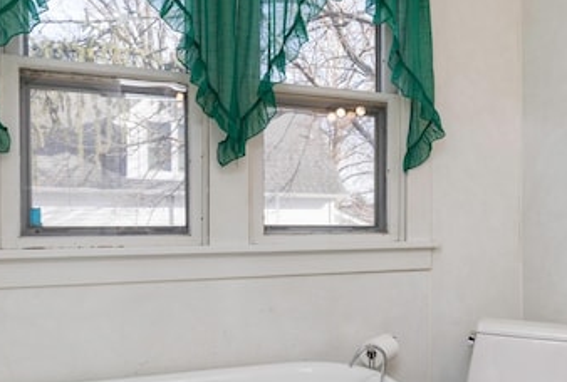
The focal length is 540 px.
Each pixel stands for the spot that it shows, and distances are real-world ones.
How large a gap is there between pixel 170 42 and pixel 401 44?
93cm

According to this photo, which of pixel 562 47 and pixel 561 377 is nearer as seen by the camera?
pixel 561 377

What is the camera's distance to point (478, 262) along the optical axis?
94.7 inches

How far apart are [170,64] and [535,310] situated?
1.90 m

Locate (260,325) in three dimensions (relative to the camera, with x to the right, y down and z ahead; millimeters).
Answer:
(-85, 542, 2143)

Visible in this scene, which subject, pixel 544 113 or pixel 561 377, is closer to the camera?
pixel 561 377

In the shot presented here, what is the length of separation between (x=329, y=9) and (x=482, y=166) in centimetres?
99

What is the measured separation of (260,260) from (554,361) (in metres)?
1.21

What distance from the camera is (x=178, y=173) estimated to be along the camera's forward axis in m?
2.18

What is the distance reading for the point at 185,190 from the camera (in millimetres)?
2189

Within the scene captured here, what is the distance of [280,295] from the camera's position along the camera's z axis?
7.13ft

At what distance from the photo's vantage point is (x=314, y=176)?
2.34 meters

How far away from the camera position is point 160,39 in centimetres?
217

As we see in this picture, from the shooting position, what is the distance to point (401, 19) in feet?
7.42

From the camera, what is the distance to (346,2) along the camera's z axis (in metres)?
2.39

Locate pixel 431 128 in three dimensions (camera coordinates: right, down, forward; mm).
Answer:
(643, -270, 2264)

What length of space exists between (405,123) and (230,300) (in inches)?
42.7

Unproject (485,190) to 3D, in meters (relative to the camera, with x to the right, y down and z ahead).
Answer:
(0.96, 0.00, 2.43)

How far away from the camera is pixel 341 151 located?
7.80 feet

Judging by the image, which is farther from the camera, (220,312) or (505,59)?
(505,59)

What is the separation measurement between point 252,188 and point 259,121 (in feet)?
0.93
